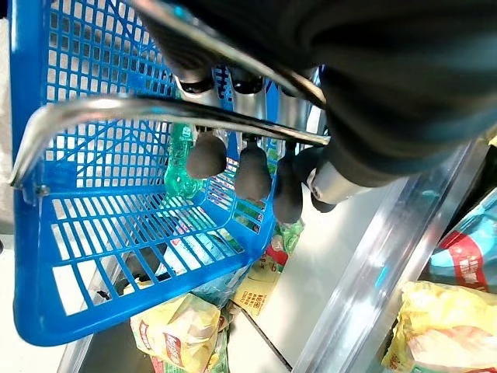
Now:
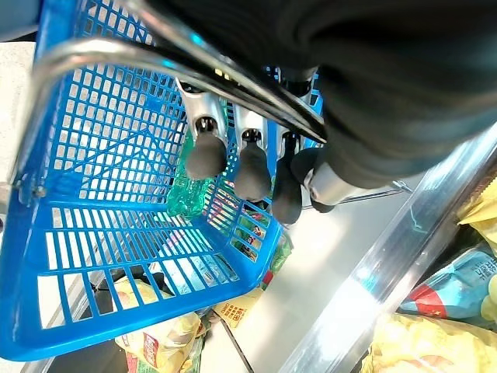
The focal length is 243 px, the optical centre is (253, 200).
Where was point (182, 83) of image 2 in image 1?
on the gripper
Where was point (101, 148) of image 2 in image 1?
[90, 134]
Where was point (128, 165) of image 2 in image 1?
[120, 149]
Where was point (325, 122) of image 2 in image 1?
on the gripper
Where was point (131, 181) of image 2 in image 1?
[126, 165]
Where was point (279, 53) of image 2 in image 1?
on the gripper
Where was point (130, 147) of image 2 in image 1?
[119, 130]
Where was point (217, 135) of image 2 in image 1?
on the gripper
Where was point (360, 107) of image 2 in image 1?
on the gripper
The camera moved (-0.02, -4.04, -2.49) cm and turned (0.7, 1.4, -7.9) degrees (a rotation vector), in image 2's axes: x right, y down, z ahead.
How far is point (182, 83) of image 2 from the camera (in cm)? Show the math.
Same point in image 1: it moves with the camera, so can't triangulate
Depth ≈ 11.4 cm
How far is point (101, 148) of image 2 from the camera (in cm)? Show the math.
Same point in image 1: (90, 134)
Lens distortion: small
With the camera's turn undone = (90, 134) rotated by (-0.7, -1.4, 7.9) degrees = (93, 114)
Disparity in y = 114 - 148 = -34 px
Pixels from centre = 114 - 200 = -86 px
Depth = (focal length * move down - pixels from centre * move ahead) / disparity = (243 * (-4.04) - (-86) * (-2.49)) / (-34) = (-981.72 - 214.14) / (-34) = -1195.86 / (-34) = 35.2 cm
